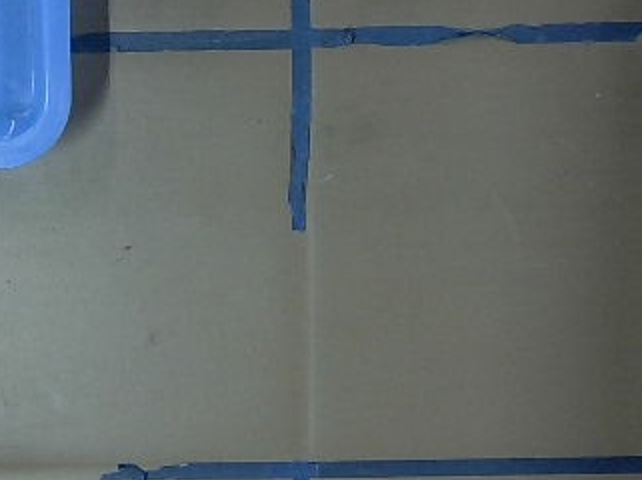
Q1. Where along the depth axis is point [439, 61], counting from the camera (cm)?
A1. 48.1 cm

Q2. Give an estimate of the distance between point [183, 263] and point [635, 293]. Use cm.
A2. 24.5 cm

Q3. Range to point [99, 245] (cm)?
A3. 49.6 cm

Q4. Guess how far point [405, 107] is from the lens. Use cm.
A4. 48.6 cm

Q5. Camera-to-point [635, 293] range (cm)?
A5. 51.8 cm

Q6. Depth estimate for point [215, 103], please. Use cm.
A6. 48.0 cm

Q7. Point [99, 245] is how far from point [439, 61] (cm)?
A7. 20.5 cm

